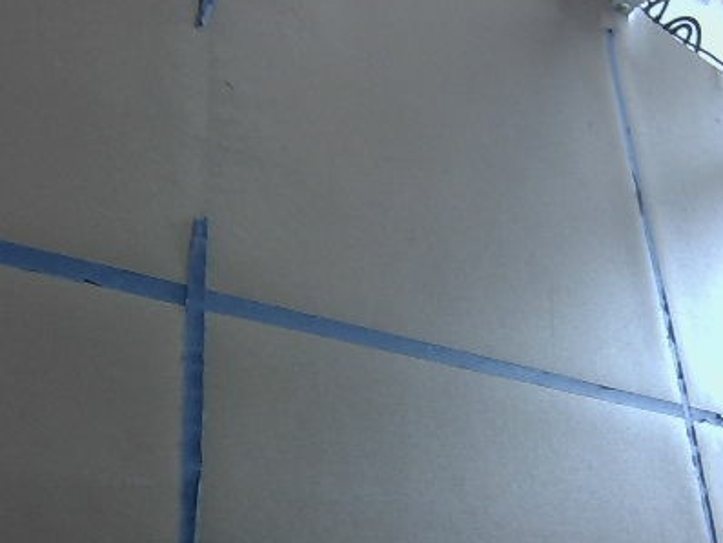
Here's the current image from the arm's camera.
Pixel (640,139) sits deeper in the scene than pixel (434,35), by 12.9 cm.
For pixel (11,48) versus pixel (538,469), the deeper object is pixel (538,469).
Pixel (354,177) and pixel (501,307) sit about 11.9 cm from each other.
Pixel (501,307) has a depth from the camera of 52.2 cm.
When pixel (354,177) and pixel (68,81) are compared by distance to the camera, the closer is pixel (68,81).
